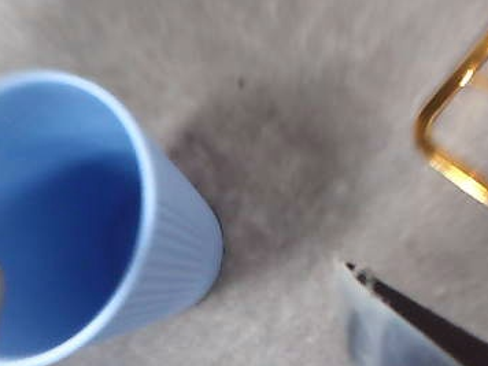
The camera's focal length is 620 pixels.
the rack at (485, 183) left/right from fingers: right: 11.1 cm
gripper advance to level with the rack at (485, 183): 9.0 cm
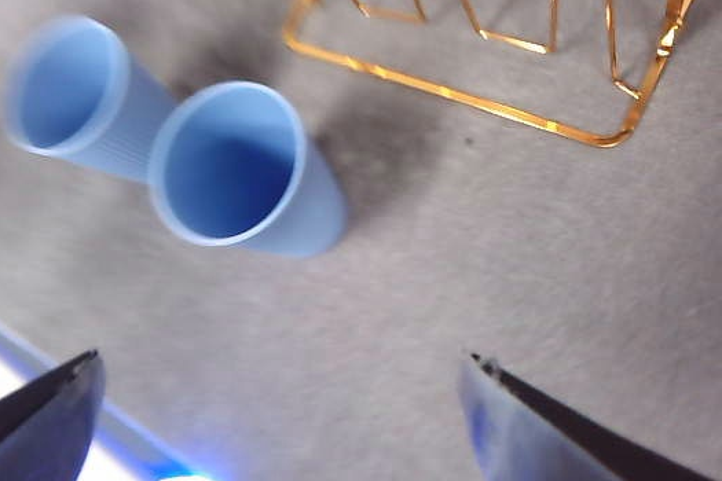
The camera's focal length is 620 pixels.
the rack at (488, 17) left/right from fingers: right: 11.9 cm
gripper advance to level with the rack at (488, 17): 28.5 cm
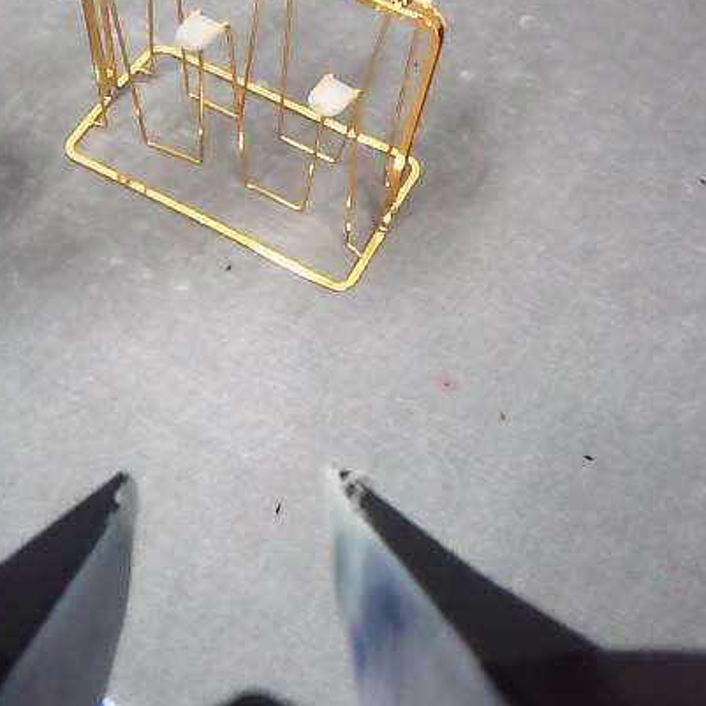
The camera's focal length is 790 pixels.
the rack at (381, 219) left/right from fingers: right: 9.3 cm
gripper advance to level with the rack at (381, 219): 41.1 cm
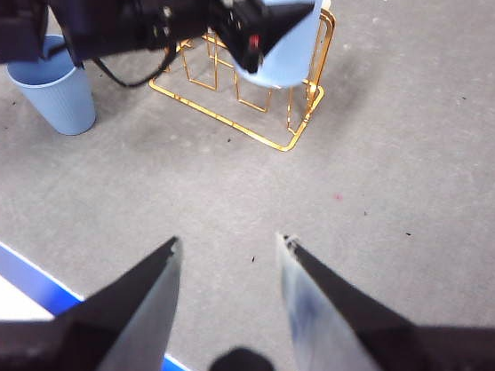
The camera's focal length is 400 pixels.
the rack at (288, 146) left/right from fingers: right: 6.9 cm
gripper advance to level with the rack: 38.1 cm
